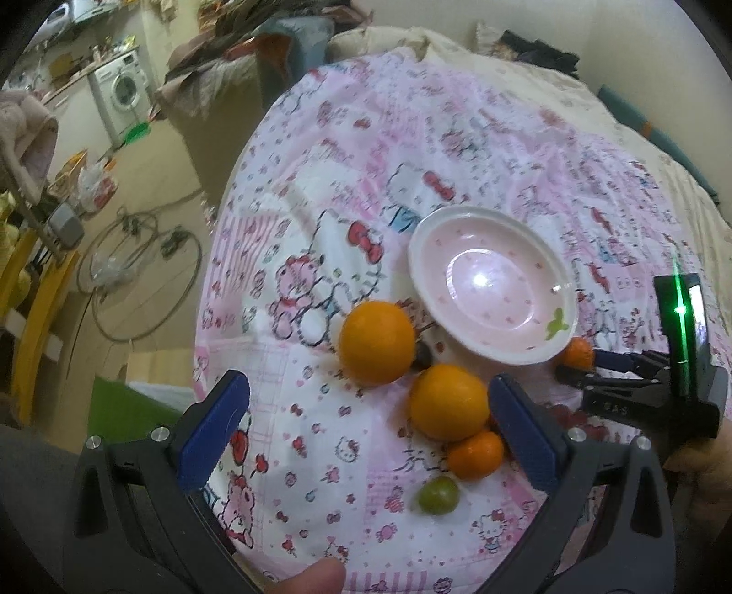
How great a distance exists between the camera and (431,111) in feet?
1.492

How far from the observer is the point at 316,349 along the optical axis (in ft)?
0.711

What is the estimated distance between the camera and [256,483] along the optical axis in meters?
0.154

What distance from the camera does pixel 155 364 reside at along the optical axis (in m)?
0.514

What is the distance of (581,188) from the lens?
0.392 m

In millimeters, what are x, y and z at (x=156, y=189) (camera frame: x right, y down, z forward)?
(-1061, -520, 1047)

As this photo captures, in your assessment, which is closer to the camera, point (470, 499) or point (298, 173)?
point (470, 499)

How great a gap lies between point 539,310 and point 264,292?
28.1cm

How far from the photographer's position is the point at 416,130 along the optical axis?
16.60 inches

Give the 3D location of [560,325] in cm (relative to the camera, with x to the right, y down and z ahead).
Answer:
(19.8, 3.3, 24.0)

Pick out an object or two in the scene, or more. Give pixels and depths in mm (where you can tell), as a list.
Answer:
- green fruit [438,496]: 151 mm
- small mandarin [476,455]: 161 mm
- yellow chair [32,320]
- cloth [412,137]: 408 mm
- washing machine [121,92]

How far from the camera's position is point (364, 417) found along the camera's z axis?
0.636 ft

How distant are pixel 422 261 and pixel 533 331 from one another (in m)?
0.136

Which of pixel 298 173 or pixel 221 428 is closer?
pixel 221 428

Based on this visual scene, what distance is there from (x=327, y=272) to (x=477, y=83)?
70.4cm

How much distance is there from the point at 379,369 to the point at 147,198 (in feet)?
4.848

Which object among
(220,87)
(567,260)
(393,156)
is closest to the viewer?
(567,260)

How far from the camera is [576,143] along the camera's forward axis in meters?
0.430
